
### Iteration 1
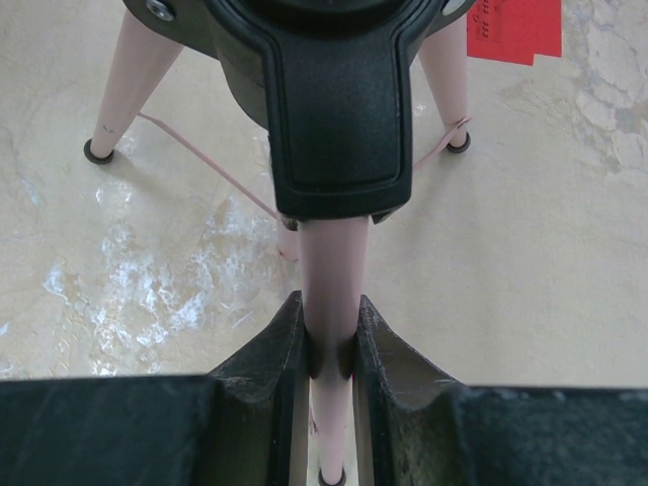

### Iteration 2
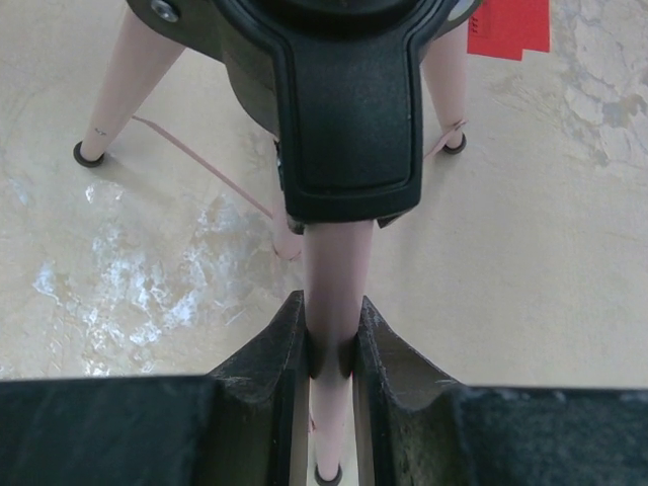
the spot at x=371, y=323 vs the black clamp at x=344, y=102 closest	the black clamp at x=344, y=102
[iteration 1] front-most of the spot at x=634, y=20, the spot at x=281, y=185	the spot at x=281, y=185
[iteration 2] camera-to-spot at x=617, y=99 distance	39.6 cm
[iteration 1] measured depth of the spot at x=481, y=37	38.6 cm
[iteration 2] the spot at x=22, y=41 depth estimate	34.7 cm
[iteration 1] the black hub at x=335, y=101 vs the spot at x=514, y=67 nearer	the black hub at x=335, y=101
